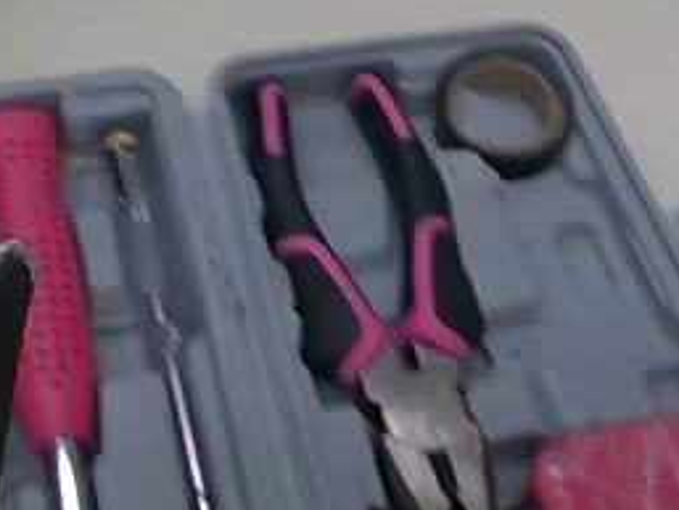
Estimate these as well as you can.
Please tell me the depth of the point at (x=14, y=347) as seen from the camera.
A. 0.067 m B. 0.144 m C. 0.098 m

C

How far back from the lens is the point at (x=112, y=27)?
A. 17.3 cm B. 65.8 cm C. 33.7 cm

C

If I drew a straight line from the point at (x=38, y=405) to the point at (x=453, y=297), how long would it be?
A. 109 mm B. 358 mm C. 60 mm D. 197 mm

A

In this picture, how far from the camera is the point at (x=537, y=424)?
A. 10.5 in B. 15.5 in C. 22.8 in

A

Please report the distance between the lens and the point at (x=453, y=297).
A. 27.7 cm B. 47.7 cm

A

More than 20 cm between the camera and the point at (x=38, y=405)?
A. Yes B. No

A

